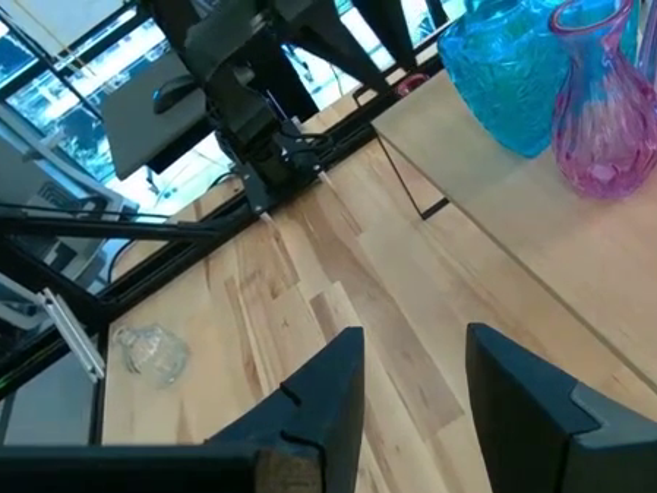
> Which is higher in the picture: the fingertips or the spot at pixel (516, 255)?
The spot at pixel (516, 255) is higher in the picture.
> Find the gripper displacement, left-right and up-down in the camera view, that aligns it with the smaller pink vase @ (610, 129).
Correction is 11.7 cm right and 3.4 cm up.
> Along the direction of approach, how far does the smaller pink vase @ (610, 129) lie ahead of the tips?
Approximately 16.6 cm.
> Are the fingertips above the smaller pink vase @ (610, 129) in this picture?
No.
